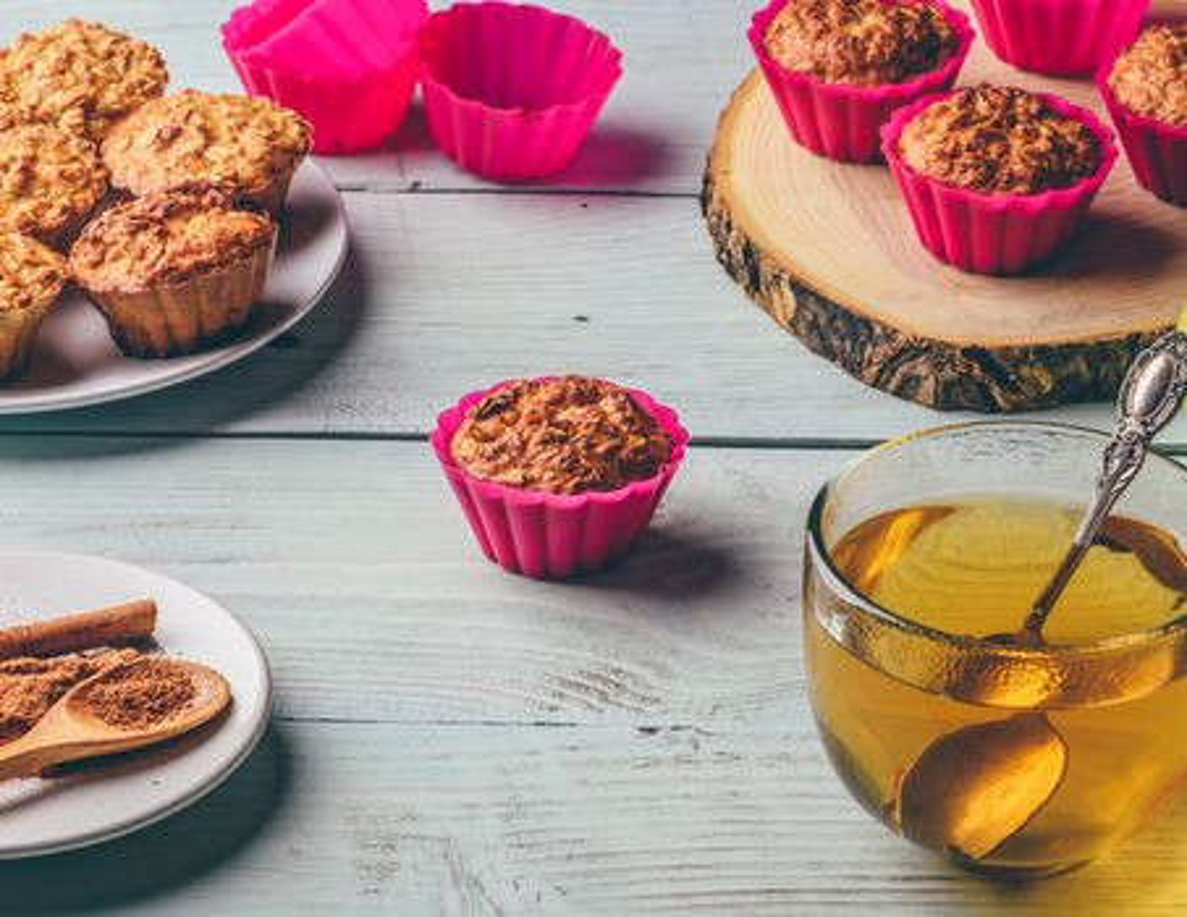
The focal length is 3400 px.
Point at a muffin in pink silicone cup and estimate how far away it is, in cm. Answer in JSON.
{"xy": [559, 470], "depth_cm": 92.9}
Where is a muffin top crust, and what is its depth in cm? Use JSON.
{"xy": [562, 436], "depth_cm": 93.5}
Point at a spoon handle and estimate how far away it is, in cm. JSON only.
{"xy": [1122, 451], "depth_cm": 81.7}
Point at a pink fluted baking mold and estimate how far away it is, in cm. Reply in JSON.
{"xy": [556, 517], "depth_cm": 92.7}
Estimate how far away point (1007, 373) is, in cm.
102.5
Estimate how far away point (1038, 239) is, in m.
1.052
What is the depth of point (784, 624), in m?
0.932
